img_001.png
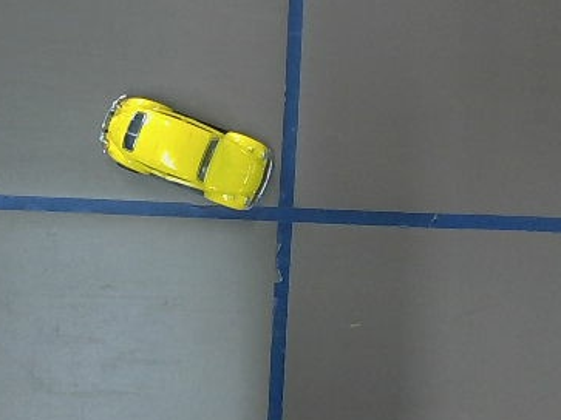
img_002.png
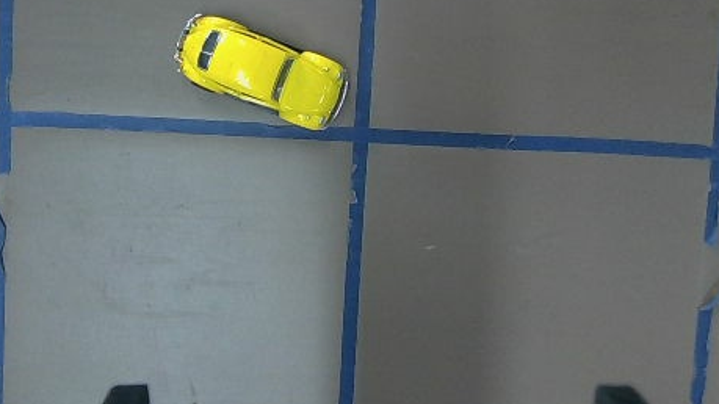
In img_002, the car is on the left.
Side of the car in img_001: left.
